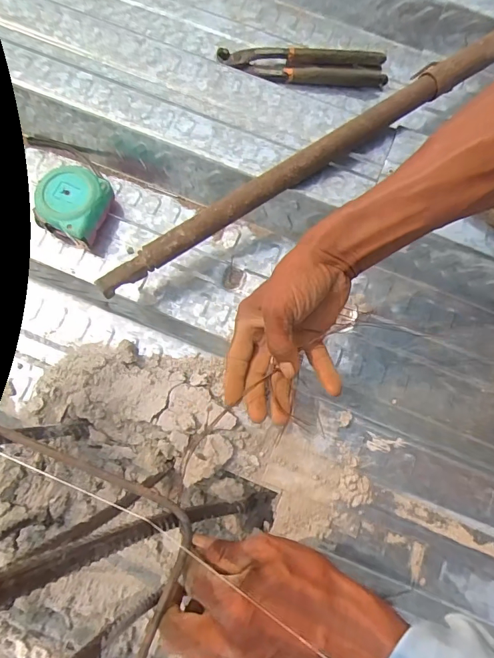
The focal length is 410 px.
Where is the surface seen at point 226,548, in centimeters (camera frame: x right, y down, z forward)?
(-1.6, 17.0, 32.0)

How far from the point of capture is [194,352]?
16.17 inches

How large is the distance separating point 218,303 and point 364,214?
0.20 meters

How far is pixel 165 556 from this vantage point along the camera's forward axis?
39.7 centimetres

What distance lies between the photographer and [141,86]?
1.602ft

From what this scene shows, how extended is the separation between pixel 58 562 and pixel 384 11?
2.276ft

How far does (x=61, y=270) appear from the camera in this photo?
484mm

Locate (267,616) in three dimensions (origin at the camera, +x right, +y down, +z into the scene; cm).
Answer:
(1.3, 18.6, 26.8)

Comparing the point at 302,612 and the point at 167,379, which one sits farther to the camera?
the point at 167,379

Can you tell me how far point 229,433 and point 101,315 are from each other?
6.80 inches

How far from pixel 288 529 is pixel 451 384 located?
0.24 metres

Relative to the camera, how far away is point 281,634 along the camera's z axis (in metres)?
0.27

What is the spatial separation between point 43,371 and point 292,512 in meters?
0.27

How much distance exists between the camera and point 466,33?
544mm

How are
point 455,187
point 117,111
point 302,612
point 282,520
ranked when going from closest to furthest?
point 302,612
point 455,187
point 282,520
point 117,111

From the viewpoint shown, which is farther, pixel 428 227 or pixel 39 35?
pixel 39 35

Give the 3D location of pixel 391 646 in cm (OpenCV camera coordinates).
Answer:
(8.9, 19.5, 25.4)

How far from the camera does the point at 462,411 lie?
17.91 inches

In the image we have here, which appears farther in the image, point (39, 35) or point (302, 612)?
point (39, 35)

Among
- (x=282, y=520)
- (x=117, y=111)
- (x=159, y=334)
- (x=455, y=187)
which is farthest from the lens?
(x=117, y=111)

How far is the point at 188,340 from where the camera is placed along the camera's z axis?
42.5 cm

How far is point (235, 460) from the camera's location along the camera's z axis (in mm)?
391

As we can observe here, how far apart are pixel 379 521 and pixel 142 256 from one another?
340 mm
